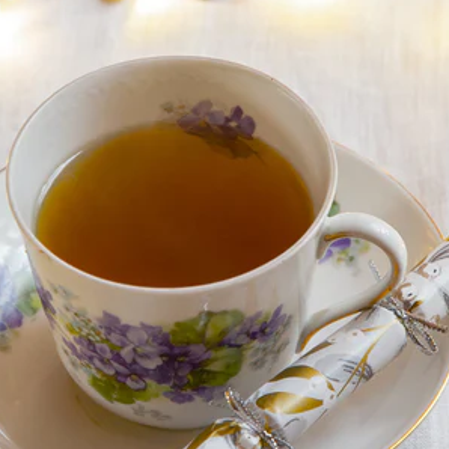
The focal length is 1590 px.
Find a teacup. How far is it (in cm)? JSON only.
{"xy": [204, 320], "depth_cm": 37.7}
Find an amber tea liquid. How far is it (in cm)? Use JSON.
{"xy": [172, 208], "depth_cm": 42.3}
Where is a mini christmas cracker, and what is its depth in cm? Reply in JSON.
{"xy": [311, 389], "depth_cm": 38.3}
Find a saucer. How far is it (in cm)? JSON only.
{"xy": [94, 445], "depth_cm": 40.5}
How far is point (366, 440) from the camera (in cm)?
40.3
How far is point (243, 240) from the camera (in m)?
0.41
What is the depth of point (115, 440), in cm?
40.7
